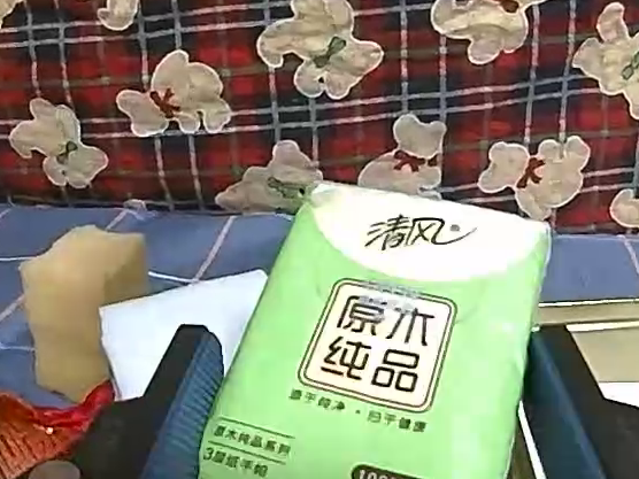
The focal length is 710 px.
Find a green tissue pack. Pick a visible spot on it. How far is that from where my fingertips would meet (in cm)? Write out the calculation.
Where the fingertips would meet: at (374, 352), depth ≈ 12.9 cm
Green tissue pack: at (362, 422), depth ≈ 10.1 cm
Forward = object depth - fingertip depth = 10.1 - 12.9 = -2.8 cm
Right of the fingertips ≈ -0.2 cm
Down from the fingertips ≈ 0.3 cm
Straight-line distance = √(forward² + right² + down²) = √((-2.8)² + (-0.2)² + 0.3²) = 2.8 cm
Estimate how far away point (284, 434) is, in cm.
10.0
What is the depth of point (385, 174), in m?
0.47
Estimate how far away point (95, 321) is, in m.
0.26
